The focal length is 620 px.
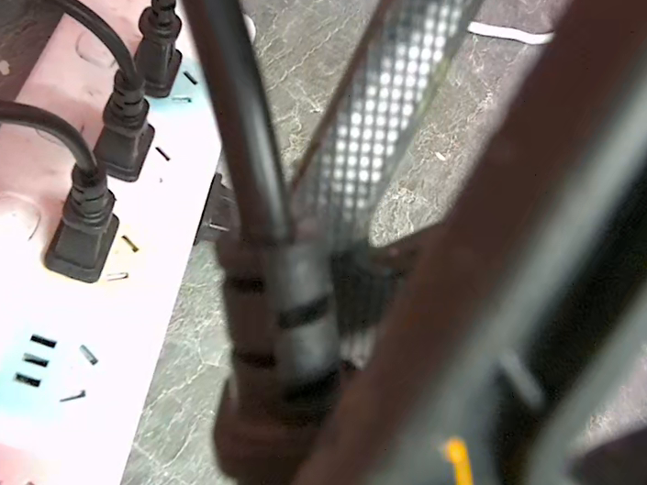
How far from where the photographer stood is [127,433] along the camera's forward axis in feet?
0.644

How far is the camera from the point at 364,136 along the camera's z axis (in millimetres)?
71

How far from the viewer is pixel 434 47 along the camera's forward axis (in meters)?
0.070

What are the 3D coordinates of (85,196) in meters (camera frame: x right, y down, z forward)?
(-0.073, -0.013, 0.188)

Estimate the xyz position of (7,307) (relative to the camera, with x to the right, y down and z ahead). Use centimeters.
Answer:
(-10.1, 1.9, 19.6)

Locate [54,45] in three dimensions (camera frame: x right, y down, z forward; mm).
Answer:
(-109, -75, 249)

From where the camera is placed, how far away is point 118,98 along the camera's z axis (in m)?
0.211

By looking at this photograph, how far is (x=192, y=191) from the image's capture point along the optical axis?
0.246 metres

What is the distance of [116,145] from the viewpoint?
224mm

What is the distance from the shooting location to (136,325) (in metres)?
0.212

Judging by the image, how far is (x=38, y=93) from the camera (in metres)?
0.236

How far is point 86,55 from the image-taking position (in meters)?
0.251
